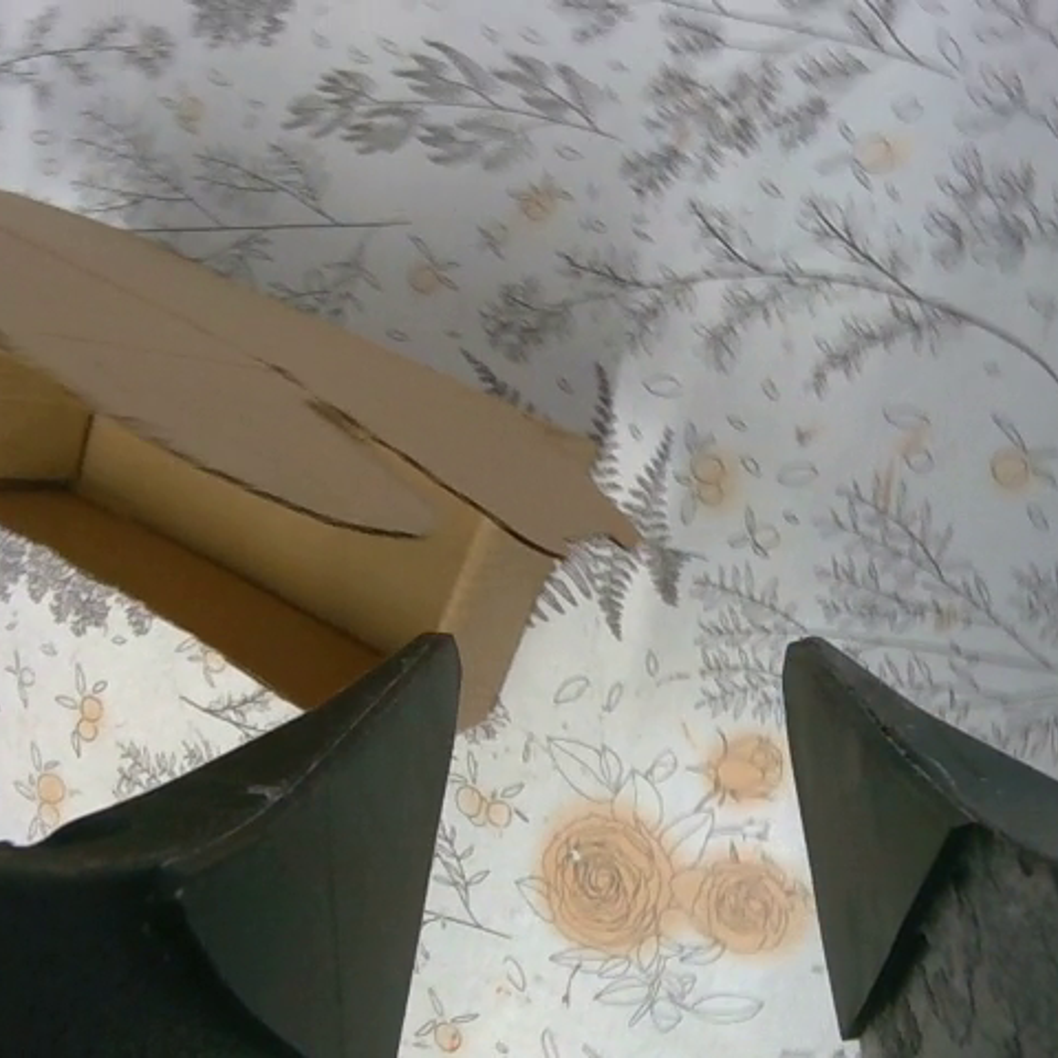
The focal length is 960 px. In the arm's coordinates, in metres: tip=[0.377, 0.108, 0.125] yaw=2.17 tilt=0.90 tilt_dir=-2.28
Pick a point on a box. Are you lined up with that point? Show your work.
Box: at (300, 545)
Going straight down, the gripper lands at: (758, 599)
Offset right in the picture ≈ -0.147 m
Offset up in the picture ≈ 0.014 m
Picture right, in the arm's axes = (cos(yaw), sin(yaw)) = (cos(2.17), sin(2.17)) = (-0.564, 0.826)
Picture up, in the arm's axes = (-sin(yaw), cos(yaw)) = (-0.826, -0.564)
Move = offset right × picture right + offset up × picture up = -0.147 × (-0.564, 0.826) + 0.014 × (-0.826, -0.564) = (0.071, -0.129) m
Goal = tip + move = (0.377, 0.108) + (0.071, -0.129) = (0.448, -0.021) m
Distance to move = √(0.071² + (-0.129)²) = 0.147 m
Lined up (within 0.02 m)? 0.147 ≥ 0.02, so no
